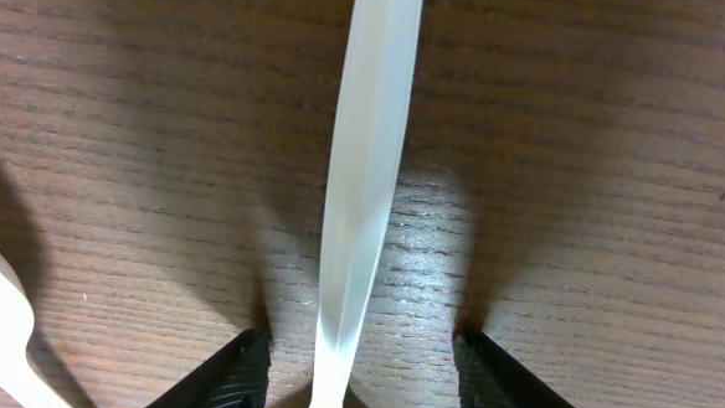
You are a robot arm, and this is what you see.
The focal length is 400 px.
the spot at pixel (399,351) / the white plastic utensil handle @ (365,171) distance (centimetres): 5.1
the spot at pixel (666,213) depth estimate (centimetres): 7.4
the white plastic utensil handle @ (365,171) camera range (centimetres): 6.8
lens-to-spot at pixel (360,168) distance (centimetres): 6.8
